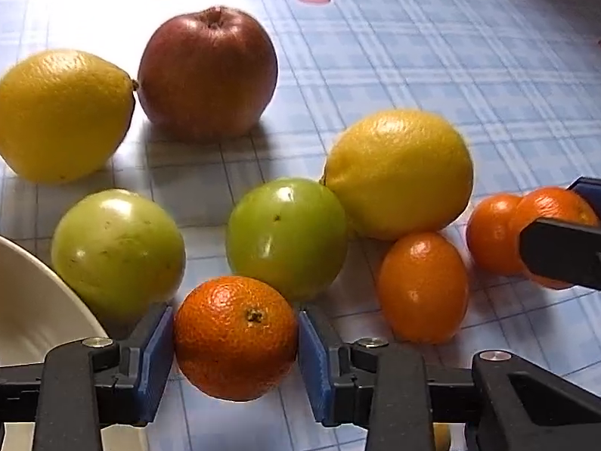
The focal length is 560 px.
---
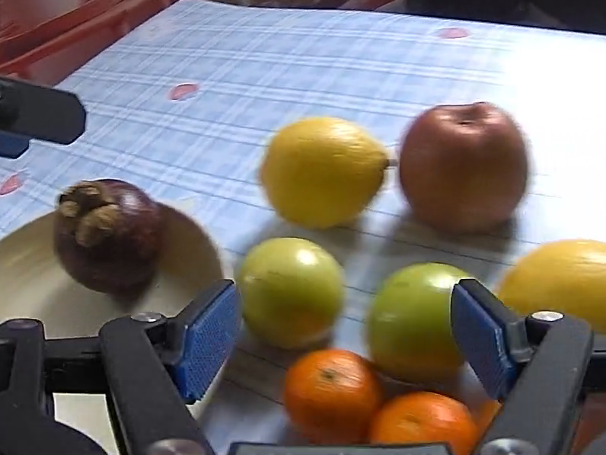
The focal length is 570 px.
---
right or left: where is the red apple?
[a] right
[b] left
[a]
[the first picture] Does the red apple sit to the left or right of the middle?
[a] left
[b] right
[a]
